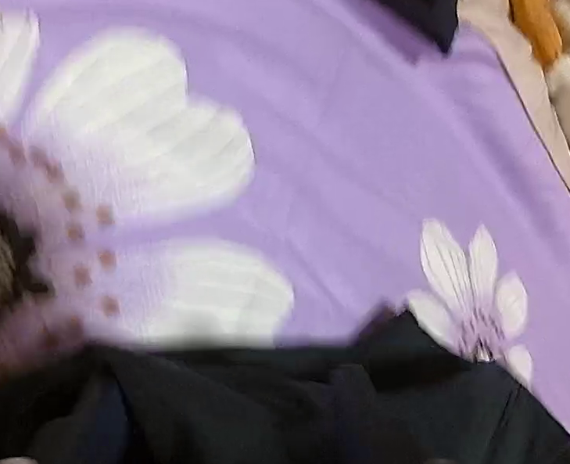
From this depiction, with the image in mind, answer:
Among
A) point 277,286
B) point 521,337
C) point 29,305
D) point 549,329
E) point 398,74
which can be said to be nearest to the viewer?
point 29,305

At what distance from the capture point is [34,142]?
149 mm

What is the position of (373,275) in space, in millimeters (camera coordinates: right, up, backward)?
(49, -24, -264)

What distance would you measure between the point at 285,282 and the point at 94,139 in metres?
0.104

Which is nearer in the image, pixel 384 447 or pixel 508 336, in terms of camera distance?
pixel 384 447

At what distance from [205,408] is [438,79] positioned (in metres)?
0.343

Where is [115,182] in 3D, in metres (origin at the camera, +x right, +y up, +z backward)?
(-0.063, 0.019, -0.171)

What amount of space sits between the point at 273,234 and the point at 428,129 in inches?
8.11

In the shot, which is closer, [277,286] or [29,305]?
[29,305]

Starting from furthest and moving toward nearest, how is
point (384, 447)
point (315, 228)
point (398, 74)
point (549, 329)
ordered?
point (549, 329) > point (398, 74) > point (315, 228) > point (384, 447)

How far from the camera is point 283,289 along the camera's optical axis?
0.215 m

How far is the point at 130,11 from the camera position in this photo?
0.626 ft

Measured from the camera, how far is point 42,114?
15.2 centimetres

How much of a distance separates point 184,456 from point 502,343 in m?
0.325

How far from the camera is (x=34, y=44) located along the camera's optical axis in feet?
0.500

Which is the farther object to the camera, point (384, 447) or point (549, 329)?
point (549, 329)

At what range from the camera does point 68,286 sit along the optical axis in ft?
0.490

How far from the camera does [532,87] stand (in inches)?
17.91

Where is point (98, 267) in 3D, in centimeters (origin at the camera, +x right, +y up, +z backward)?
(-6.5, -1.2, -15.9)

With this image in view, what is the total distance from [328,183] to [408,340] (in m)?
0.094

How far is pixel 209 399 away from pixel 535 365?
1.320 ft

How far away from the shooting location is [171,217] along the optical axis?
185 millimetres

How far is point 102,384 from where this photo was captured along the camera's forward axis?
10.7 centimetres
